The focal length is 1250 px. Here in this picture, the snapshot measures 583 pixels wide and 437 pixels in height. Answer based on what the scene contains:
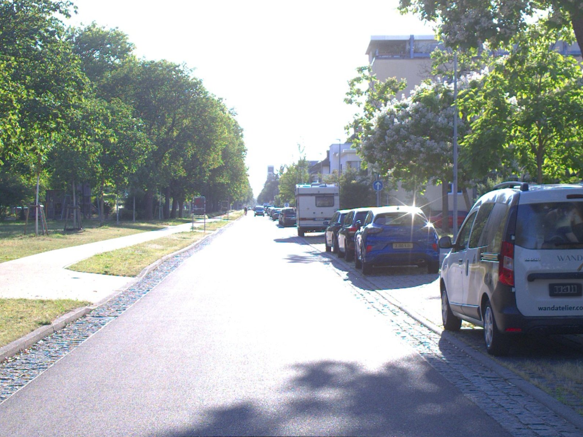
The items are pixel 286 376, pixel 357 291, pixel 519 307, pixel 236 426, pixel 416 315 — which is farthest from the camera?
pixel 357 291

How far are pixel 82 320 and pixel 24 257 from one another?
16.1 metres

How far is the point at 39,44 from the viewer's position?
4000 centimetres

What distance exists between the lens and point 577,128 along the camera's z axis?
1528 inches

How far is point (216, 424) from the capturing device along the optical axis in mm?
8714

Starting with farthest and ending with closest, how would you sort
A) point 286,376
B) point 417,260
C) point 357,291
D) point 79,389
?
point 417,260
point 357,291
point 286,376
point 79,389

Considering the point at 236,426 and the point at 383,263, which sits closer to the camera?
the point at 236,426

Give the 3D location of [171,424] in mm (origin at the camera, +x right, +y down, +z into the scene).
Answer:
(-842, 1436, 8736)

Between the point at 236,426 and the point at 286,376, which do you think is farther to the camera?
the point at 286,376

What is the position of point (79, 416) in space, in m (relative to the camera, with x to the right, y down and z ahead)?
(-1.57, 1.45, 9.18)

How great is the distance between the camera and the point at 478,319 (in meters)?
14.5

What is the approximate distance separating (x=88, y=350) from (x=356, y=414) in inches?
204

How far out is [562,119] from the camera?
120 feet

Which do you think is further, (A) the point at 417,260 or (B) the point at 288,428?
(A) the point at 417,260

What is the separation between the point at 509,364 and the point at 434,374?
1.10 m

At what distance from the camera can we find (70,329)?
16187 millimetres

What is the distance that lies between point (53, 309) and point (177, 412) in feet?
31.6

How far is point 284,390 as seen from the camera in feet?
34.5

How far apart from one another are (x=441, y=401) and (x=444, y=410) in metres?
0.63

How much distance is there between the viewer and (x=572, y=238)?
12493 millimetres

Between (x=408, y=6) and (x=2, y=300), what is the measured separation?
652 inches

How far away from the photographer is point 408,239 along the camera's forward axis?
1101 inches

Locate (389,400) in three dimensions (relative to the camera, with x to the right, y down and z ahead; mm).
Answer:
(791, 1465, 10110)
